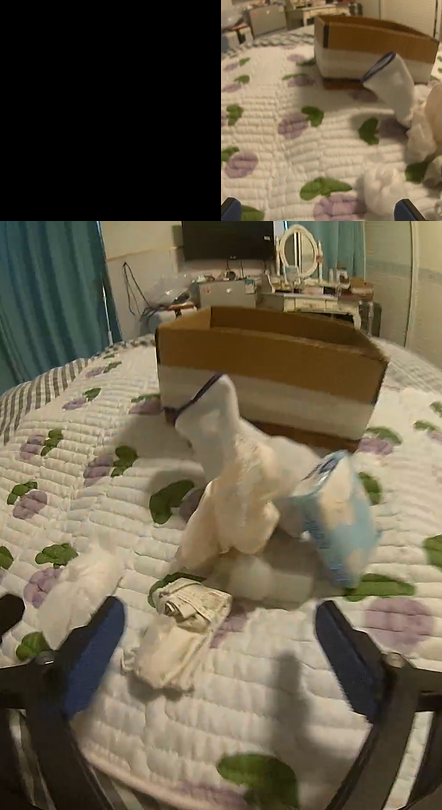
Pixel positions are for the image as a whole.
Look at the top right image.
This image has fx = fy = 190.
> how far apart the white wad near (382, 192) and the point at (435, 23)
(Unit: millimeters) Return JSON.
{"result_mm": 2470}
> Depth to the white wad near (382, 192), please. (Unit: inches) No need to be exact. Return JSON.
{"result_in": 5}
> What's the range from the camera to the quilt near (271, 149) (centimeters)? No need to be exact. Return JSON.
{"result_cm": 23}
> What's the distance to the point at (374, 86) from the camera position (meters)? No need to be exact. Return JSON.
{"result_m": 0.24}
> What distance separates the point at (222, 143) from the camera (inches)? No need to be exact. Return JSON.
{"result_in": 9}
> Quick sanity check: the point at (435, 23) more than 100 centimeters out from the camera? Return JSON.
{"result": true}
